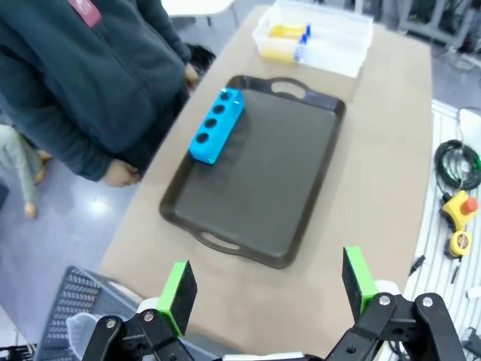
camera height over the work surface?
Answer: Approx. 50.8 cm
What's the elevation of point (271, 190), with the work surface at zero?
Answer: Approx. 0.0 cm
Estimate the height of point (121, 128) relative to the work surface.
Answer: Approx. 6.4 cm
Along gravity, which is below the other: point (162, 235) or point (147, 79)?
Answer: Point (162, 235)
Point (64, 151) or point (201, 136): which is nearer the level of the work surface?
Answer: Point (201, 136)
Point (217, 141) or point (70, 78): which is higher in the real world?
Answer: Point (70, 78)
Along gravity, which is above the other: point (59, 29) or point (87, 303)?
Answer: Point (59, 29)
